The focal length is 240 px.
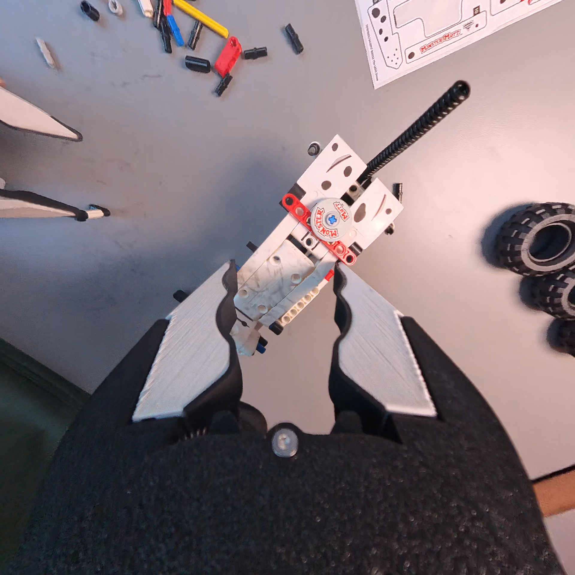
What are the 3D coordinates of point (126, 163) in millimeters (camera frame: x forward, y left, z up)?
(209, 139, 108)

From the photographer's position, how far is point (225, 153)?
0.199 meters

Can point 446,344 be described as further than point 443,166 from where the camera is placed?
Yes

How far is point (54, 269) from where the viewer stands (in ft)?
0.839

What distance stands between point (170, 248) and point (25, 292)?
0.188 m

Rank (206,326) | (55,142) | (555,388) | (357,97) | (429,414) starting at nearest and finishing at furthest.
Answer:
1. (429,414)
2. (206,326)
3. (357,97)
4. (55,142)
5. (555,388)

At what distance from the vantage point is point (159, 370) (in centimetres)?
7.2

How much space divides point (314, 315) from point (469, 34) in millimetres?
233

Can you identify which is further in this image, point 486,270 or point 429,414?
point 486,270

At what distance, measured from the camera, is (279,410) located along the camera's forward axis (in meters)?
0.306

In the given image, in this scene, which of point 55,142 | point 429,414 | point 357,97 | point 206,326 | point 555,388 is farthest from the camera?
point 555,388

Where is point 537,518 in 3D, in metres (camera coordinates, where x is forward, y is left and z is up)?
(0.045, -0.047, -0.043)

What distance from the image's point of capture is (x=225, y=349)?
0.078 metres

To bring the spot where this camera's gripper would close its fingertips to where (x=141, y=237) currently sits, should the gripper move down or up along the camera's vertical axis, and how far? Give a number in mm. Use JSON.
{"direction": "up", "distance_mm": 34}

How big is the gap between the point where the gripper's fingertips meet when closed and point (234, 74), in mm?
151

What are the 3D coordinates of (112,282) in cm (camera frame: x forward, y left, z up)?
(25.6, 18.5, 0.5)

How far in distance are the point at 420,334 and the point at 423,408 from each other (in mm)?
29

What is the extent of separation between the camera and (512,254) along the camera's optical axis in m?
0.186

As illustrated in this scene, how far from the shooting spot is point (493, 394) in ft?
0.866

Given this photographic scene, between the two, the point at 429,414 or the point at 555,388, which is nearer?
the point at 429,414

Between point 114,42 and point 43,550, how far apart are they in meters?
0.277

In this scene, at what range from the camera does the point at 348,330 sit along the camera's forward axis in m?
0.091

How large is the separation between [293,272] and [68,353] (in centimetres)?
32.8

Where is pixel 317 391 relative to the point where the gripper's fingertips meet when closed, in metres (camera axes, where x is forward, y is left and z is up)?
(0.135, -0.036, -0.138)

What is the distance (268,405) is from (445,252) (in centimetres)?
26.0

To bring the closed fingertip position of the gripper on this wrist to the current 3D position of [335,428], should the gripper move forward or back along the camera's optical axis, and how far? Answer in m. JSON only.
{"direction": "back", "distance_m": 0.094}

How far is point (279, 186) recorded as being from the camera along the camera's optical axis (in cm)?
20.5
